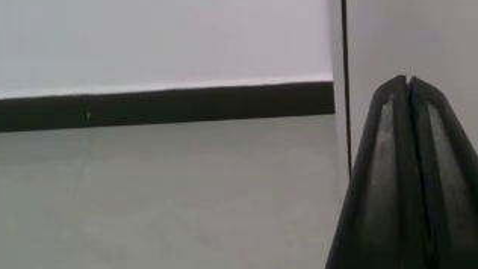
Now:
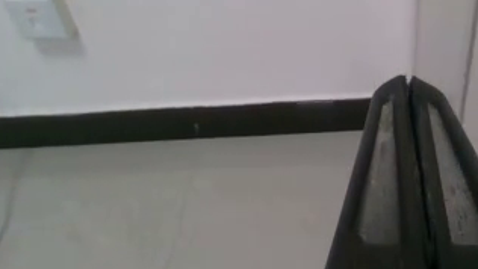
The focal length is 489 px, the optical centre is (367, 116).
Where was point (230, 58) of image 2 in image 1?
[109, 40]
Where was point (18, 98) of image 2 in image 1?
out of view
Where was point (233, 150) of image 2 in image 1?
[128, 142]
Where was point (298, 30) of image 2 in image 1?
[185, 9]
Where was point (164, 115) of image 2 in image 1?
[44, 103]
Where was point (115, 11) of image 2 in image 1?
out of view
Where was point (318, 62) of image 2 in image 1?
[215, 45]
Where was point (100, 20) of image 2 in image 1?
out of view
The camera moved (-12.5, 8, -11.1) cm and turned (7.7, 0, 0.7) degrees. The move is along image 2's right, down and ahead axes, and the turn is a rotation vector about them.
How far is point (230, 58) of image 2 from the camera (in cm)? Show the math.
In image 1: (109, 40)
Lens distortion: small
Corrected for the turn = (109, 40) rotated by (-7.7, 0, -0.7) degrees = (111, 109)
Shift in x = 111 - 230 = -119 px
Pixels from centre = 111 - 367 = -256 px
Depth = (focal length * move right - pixels from centre * move ahead) / shift = (489 * (-12.5) - (-256) * (-11.1)) / (-119) = (-6112.5 - 2841.6) / (-119) = -8954.1 / (-119) = 75.2 cm
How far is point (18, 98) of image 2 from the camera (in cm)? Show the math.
In image 1: out of view, so can't triangulate
Depth ~ 74.9 cm
